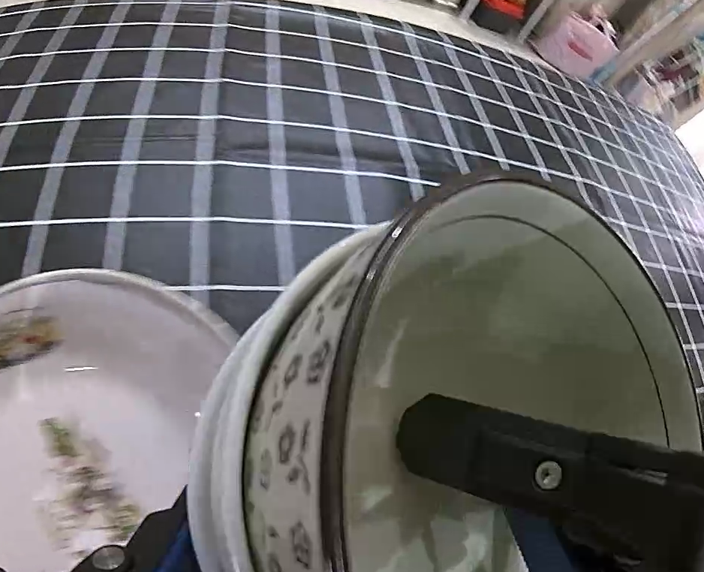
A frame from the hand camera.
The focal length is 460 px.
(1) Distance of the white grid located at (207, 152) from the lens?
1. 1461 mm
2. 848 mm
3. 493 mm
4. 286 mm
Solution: 4
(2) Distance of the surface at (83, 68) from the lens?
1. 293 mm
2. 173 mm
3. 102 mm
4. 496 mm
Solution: 1
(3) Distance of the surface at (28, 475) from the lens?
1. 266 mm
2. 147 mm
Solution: 2
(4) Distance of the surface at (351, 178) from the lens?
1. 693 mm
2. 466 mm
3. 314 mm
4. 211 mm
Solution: 3
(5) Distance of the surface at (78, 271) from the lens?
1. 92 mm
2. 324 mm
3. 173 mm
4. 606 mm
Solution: 3
